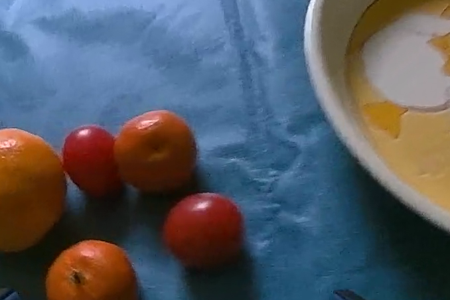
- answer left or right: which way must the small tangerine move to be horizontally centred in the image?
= right
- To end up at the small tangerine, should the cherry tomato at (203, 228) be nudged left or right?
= left
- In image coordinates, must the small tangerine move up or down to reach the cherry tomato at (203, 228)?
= up
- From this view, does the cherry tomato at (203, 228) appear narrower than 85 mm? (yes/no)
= Yes
